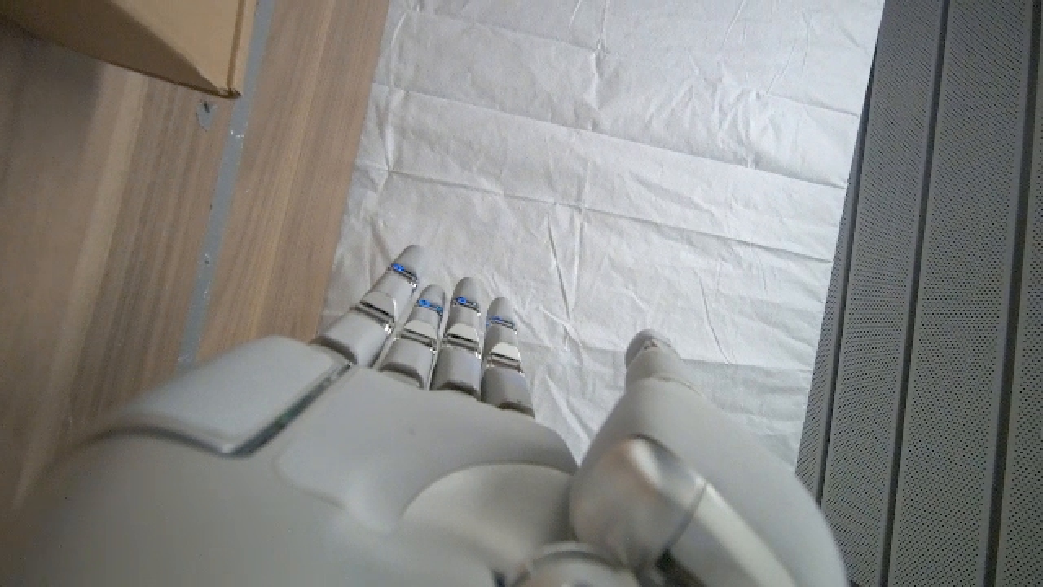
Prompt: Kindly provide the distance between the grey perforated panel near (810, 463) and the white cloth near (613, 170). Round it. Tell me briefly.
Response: approx 54 in

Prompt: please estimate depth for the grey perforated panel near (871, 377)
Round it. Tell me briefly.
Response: Depth: 46 in.

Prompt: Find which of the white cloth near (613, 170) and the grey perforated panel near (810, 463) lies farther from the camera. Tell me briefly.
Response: It would be the grey perforated panel.

